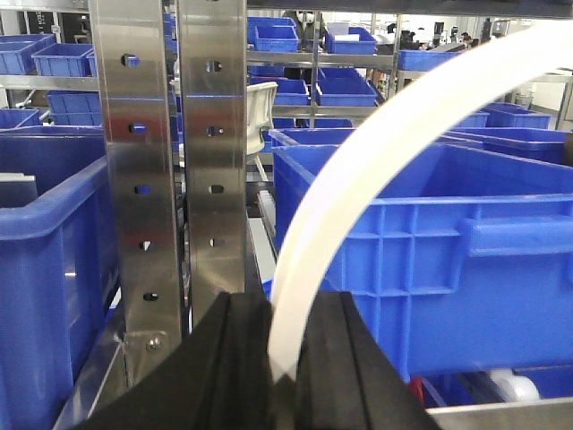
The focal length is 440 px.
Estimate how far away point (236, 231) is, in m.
0.374
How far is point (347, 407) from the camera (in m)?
0.071
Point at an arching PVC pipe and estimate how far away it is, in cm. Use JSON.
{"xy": [358, 165], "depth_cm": 8.5}
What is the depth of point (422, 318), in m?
0.368
